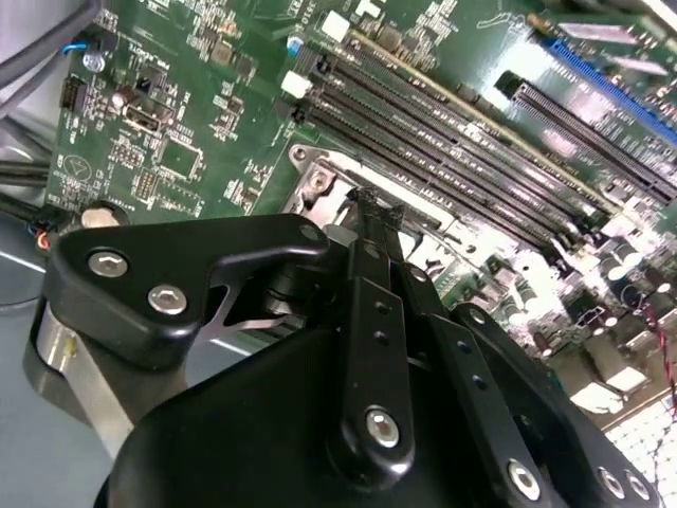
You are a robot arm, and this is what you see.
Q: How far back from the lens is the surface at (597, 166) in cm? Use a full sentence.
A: Seen from the camera, the surface at (597, 166) lies at a depth of 17.9 centimeters.
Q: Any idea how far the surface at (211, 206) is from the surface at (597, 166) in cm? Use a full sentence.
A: The real-world distance between the surface at (211, 206) and the surface at (597, 166) is approximately 17.3 centimeters.
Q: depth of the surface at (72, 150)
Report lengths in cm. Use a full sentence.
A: The picture puts the surface at (72, 150) at a depth of 18.5 centimeters.
